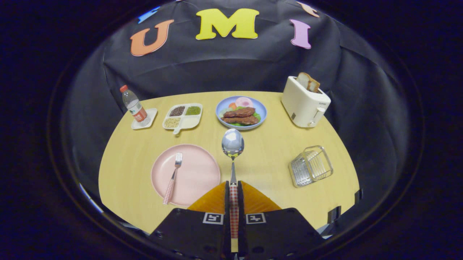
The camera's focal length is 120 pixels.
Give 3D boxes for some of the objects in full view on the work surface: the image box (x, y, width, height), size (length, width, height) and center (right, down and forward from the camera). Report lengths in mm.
white divided dish: [162, 103, 41, 32]; [168, 146, 20]; [-201, -42, 440] mm

